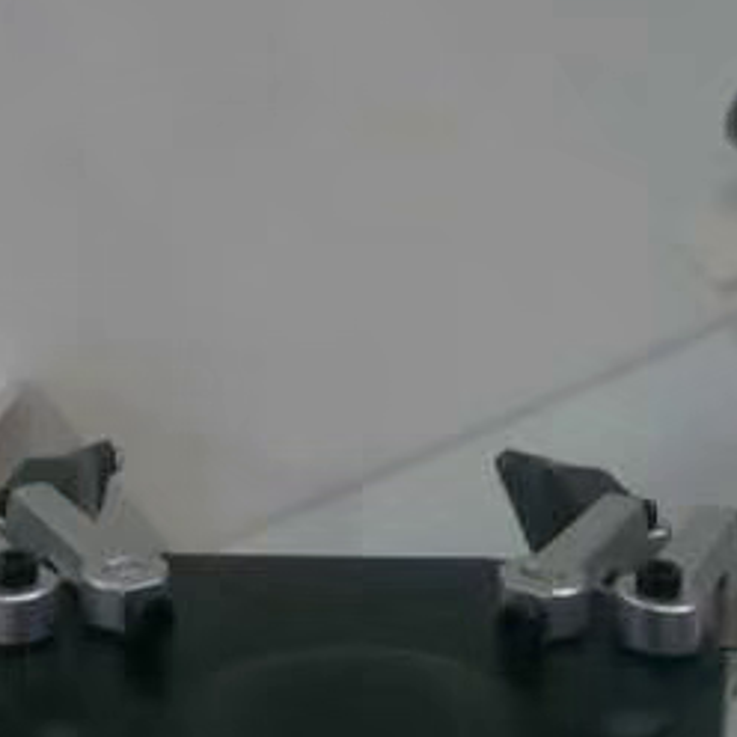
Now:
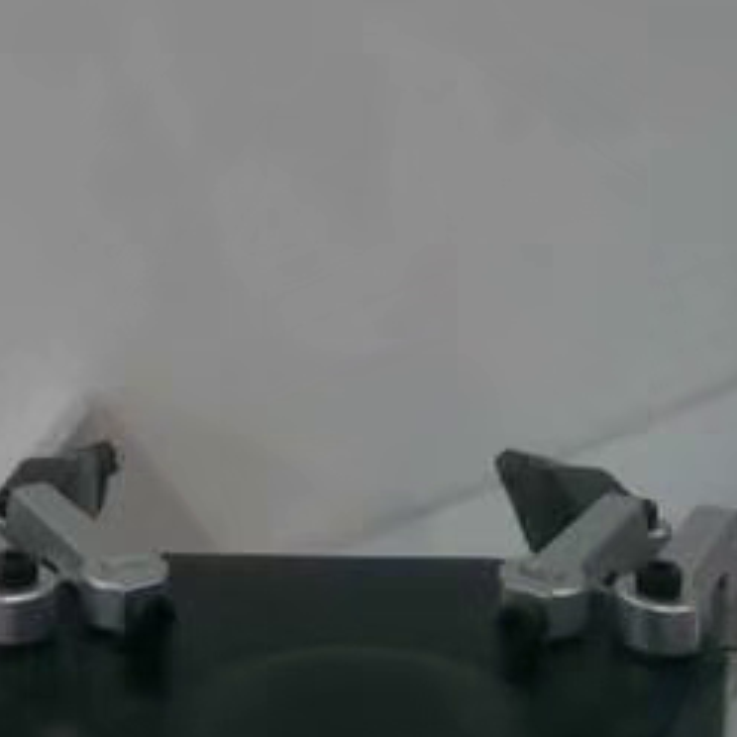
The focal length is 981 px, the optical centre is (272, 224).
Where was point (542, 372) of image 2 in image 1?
[467, 348]
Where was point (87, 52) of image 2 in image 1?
[11, 34]
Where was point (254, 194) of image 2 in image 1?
[181, 176]
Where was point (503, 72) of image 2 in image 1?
[424, 52]
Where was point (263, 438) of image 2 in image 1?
[194, 418]
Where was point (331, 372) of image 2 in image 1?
[261, 352]
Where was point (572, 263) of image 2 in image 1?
[494, 239]
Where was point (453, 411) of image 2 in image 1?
[381, 387]
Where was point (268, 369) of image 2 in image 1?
[199, 350]
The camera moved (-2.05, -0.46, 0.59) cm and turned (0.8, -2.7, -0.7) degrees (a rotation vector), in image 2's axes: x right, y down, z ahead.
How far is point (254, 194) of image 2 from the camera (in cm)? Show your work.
In image 1: (181, 176)
Lens distortion: small
Corrected for the turn = (181, 176) rotated by (-0.8, 2.7, 0.7) degrees = (228, 189)
Disparity in x = 228 - 254 = -26 px
Pixels from centre = 228 - 272 = -44 px
Depth = (focal length * move right - pixels from centre * move ahead) / disparity = (981 * (-2.05) - (-44) * 0.59) / (-26) = (-2011.05 - (-25.96)) / (-26) = -1985.09 / (-26) = 76.3 cm
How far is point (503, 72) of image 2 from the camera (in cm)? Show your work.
In image 1: (424, 52)
Lens distortion: small
Corrected for the turn = (424, 52) rotated by (-0.8, 2.7, 0.7) degrees = (473, 67)
Disparity in x = 473 - 503 = -30 px
Pixels from centre = 473 - 272 = 201 px
Depth = (focal length * move right - pixels from centre * move ahead) / disparity = (981 * (-2.05) - 201 * 0.59) / (-30) = (-2011.05 - 118.59) / (-30) = -2129.64 / (-30) = 71.0 cm
